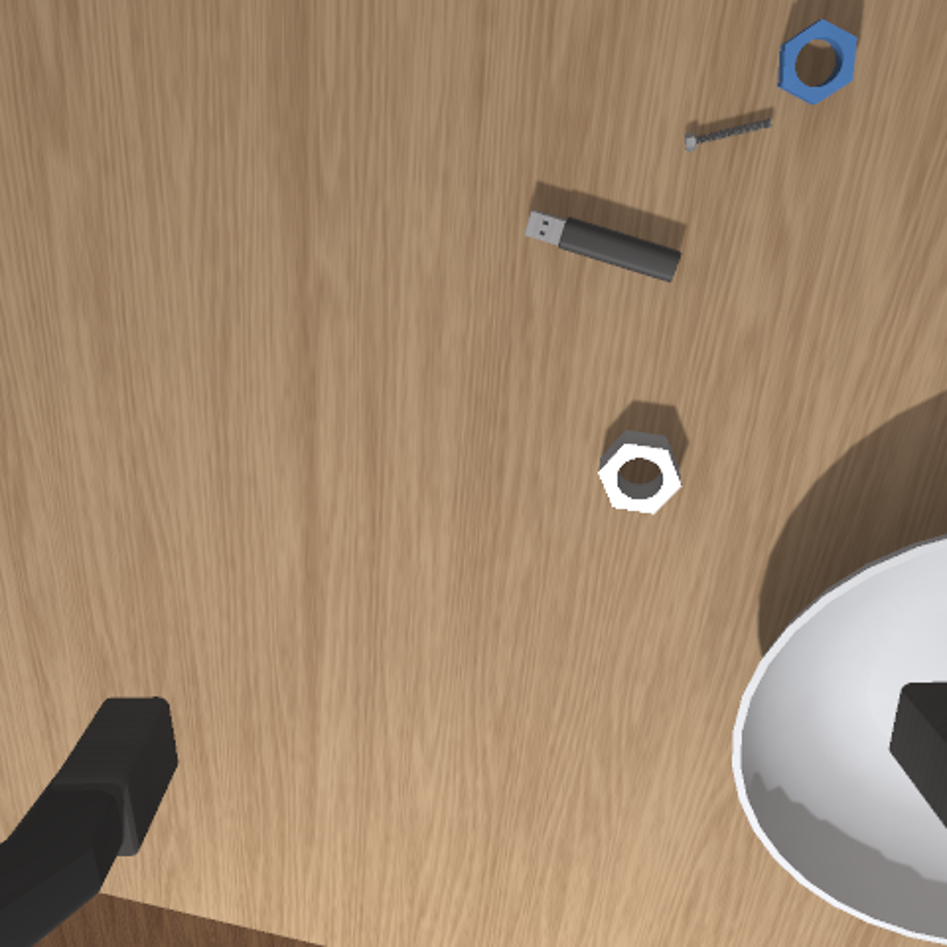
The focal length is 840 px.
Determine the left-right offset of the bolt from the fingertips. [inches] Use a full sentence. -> The side-to-side move that centers the gripper on the bolt is 2.9 inches right.
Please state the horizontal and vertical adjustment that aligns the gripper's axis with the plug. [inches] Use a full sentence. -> Lining up the fingers on the plug means moving them 1.5 inches right and 1.8 inches up.
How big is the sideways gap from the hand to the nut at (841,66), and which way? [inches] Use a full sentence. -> For the fingers to line up with the nut at (841,66), the hand should shift 4.0 inches right.
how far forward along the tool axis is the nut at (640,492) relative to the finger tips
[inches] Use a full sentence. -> The forward distance from the fingertips along the gripper's pointing direction to the nut at (640,492) is 7.5 inches.
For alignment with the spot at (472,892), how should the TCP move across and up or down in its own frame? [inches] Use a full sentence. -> Centering the claw on the spot at (472,892) means moving it 0.1 inches left and 10.9 inches down.
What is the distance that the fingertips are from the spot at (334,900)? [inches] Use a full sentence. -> From the fingertips, the distance to the spot at (334,900) comes to 15.6 inches.
